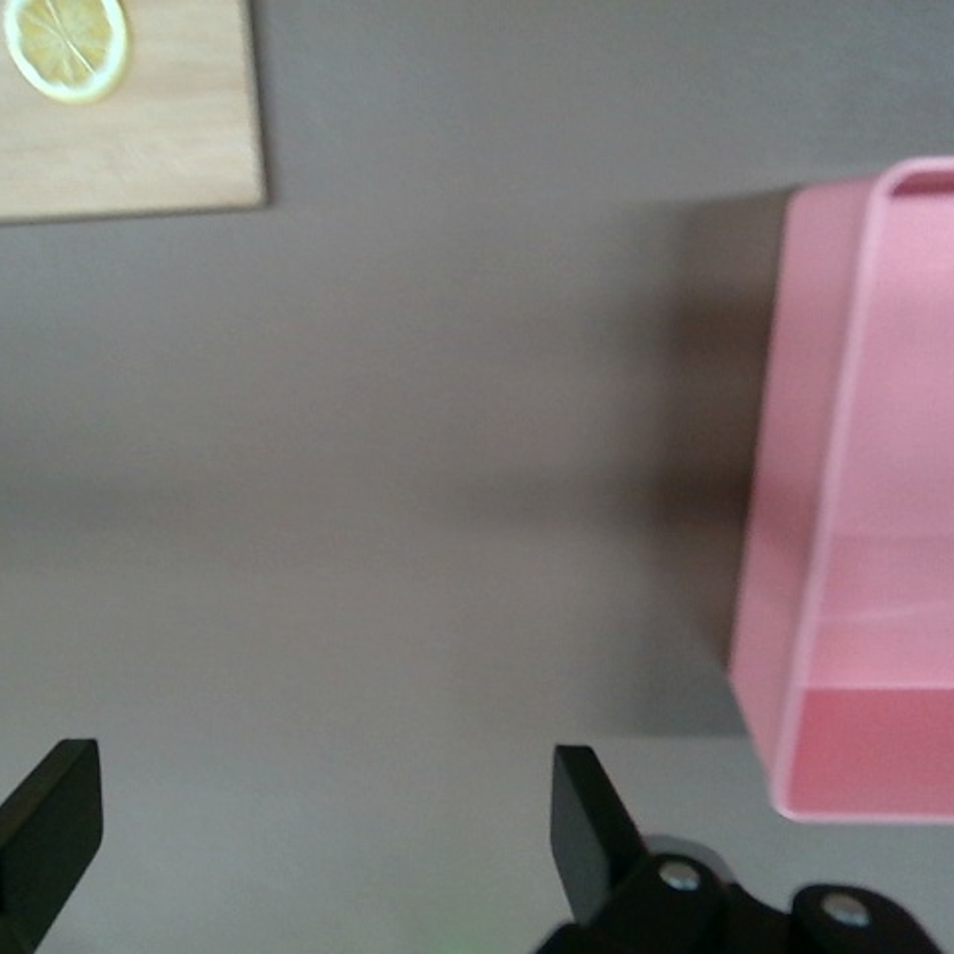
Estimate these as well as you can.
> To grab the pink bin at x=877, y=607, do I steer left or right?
Right.
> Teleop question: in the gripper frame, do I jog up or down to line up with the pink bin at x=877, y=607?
Down.
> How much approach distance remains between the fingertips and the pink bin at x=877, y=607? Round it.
Roughly 0.29 m.
